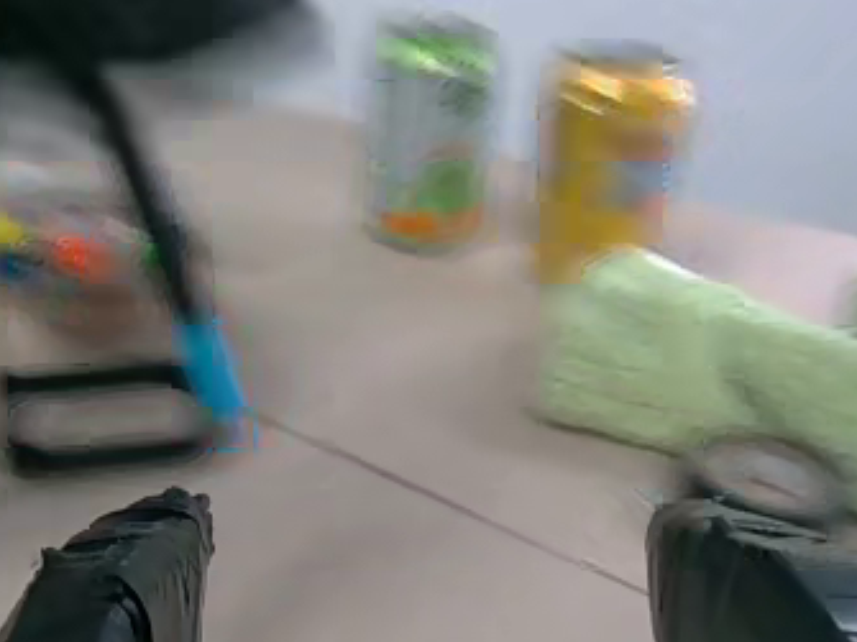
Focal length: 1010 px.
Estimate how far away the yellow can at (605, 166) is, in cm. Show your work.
True size: about 5.4 cm
Opposite edges: (542, 151), (669, 181)
Apparent size = sqrt((669 - 542)^2 + (181 - 151)^2) = 130 px
Depth = focal length * true size / apparent size = 1010 * 5.4 / 130 = 42.0 cm
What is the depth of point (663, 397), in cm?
32.7
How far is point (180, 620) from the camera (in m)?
0.09
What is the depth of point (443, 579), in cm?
28.6
